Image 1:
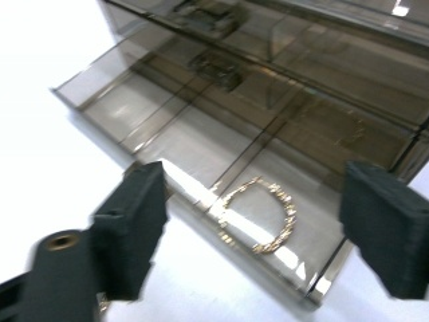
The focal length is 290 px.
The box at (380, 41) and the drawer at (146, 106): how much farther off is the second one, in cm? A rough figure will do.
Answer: ~14 cm.
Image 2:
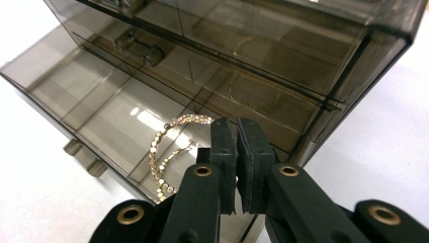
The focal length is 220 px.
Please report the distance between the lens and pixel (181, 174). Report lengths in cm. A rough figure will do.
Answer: ~15 cm.
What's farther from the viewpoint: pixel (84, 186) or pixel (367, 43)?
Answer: Pixel (84, 186).
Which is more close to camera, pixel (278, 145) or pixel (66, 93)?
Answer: Pixel (278, 145).
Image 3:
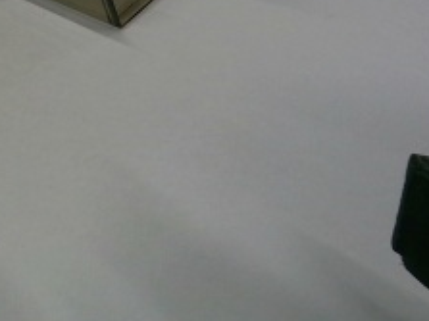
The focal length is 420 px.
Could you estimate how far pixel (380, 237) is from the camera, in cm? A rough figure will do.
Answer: ~13 cm.
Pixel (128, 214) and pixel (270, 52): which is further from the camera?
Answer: Pixel (270, 52).
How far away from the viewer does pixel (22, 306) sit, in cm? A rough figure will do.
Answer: ~12 cm.
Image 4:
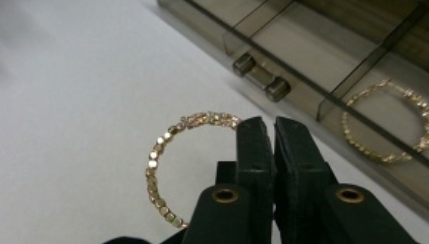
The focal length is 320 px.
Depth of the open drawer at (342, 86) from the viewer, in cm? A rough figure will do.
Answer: ~16 cm.
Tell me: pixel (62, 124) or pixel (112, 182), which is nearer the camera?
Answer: Pixel (112, 182).
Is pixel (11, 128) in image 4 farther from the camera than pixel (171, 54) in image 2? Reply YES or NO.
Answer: YES.
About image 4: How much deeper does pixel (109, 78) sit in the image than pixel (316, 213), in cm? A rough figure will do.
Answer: ~14 cm.
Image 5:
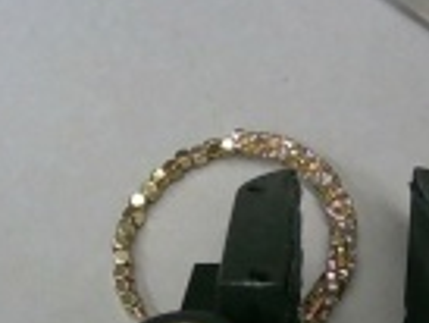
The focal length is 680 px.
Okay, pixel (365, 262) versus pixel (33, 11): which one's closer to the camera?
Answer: Pixel (365, 262).
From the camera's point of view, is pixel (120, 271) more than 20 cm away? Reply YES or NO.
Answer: NO.
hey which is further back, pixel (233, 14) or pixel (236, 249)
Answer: Pixel (233, 14).
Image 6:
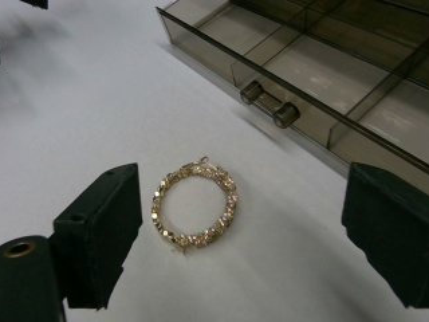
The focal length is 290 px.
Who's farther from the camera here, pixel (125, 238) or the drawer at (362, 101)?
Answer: The drawer at (362, 101).
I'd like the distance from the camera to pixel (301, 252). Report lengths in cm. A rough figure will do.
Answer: ~13 cm.
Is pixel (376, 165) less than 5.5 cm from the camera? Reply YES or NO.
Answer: NO.
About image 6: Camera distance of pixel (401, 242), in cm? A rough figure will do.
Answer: ~7 cm.
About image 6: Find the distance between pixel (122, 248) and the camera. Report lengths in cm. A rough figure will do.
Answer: ~8 cm.
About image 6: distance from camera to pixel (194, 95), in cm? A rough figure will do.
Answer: ~19 cm.
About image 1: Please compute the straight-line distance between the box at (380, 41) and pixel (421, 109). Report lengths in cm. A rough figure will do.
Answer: ~3 cm.
